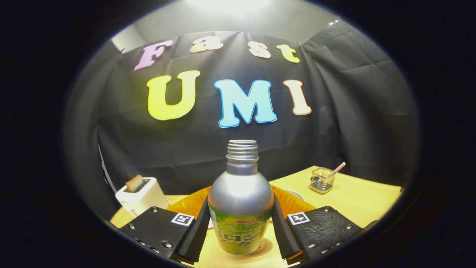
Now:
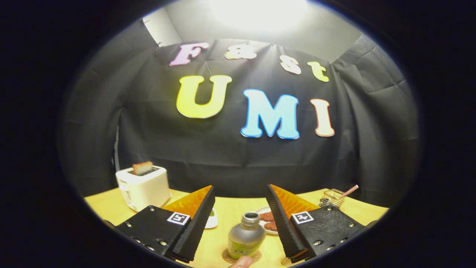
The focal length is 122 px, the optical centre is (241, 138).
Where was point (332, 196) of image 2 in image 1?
[322, 175]
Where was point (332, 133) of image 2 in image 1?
[309, 111]
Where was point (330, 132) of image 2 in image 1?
[307, 110]
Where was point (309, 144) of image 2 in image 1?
[288, 125]
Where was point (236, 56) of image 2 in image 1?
[202, 48]
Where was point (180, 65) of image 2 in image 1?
[145, 67]
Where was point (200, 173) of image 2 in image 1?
[190, 173]
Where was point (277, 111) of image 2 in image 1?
[251, 97]
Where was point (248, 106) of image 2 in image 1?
[222, 97]
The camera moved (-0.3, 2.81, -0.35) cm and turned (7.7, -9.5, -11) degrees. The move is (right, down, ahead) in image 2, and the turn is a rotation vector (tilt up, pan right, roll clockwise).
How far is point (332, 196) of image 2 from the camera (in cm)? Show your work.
In image 1: (322, 175)
Lens distortion: too large to triangulate
Estimated depth ≈ 33.8 cm
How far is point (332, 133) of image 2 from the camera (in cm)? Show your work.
In image 1: (309, 111)
Lens distortion: too large to triangulate
Estimated depth ≈ 67.9 cm
